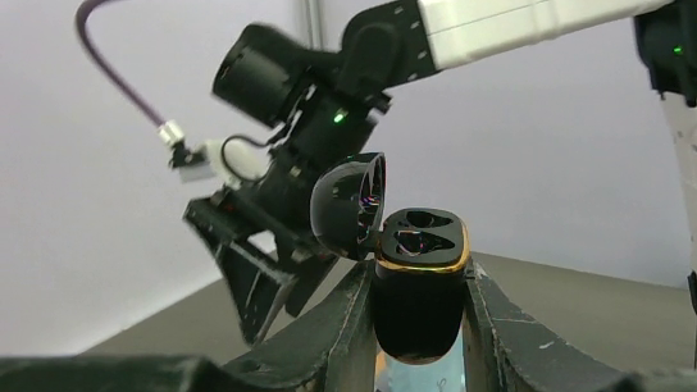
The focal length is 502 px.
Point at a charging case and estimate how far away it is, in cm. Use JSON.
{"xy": [421, 315], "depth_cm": 12.0}
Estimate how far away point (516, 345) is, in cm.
8.5
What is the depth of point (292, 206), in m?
0.387
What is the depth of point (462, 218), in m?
0.964
